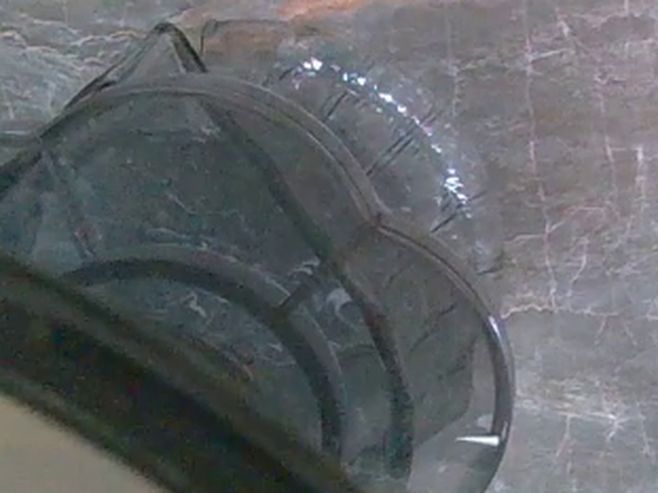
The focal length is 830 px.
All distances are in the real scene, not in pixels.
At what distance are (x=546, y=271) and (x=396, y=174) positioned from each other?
4.6 cm

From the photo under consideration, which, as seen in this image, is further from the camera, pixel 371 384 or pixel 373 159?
pixel 373 159

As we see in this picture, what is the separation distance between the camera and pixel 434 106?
0.200 metres

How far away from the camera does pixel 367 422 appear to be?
11.2cm

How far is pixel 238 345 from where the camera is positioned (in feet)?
0.364

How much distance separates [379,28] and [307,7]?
0.059 feet

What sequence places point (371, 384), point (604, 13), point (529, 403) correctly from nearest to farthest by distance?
1. point (371, 384)
2. point (604, 13)
3. point (529, 403)

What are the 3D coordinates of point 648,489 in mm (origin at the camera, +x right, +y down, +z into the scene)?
(87, 67, 220)

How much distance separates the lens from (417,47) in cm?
19.7

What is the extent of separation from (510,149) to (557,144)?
0.012 m

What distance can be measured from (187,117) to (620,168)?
0.130m

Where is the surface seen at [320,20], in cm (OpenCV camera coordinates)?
(-0.2, -5.5, 19.9)

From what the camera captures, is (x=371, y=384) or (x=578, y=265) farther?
(x=578, y=265)

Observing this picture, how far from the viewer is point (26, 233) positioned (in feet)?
0.375

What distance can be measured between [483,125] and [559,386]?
0.072 metres

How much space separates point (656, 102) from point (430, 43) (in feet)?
0.188

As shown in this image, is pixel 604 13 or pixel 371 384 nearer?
pixel 371 384

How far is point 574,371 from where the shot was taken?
8.41 inches

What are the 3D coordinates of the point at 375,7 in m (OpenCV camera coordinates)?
(0.011, -0.057, 0.196)

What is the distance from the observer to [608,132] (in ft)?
0.640

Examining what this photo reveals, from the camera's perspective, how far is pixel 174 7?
0.203 m

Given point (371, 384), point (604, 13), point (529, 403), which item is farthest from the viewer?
point (529, 403)

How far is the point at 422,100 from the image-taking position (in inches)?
7.88
